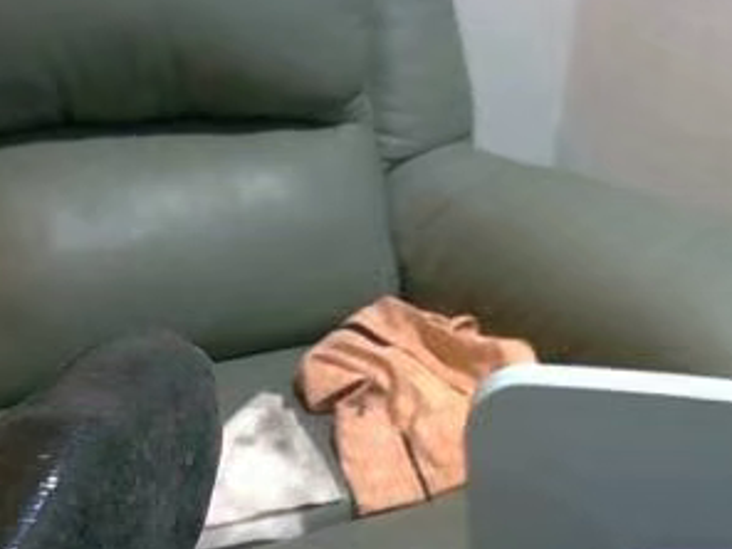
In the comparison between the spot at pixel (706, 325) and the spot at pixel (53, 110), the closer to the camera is the spot at pixel (706, 325).
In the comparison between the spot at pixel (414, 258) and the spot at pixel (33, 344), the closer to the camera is the spot at pixel (33, 344).
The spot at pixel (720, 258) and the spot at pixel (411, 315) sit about 30.7 cm from each other.
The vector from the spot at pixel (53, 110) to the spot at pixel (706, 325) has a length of 64.6 cm.
